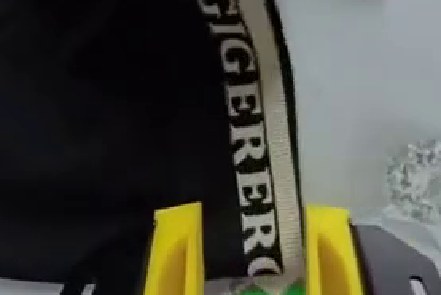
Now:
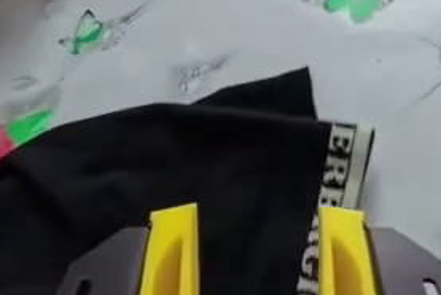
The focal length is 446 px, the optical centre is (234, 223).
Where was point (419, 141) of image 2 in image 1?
out of view
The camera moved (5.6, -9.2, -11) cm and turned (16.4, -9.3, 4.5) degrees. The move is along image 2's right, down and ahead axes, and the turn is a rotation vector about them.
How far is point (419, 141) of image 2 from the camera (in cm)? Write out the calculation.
Same point in image 1: out of view, so can't triangulate
Estimated depth ≈ 30.4 cm
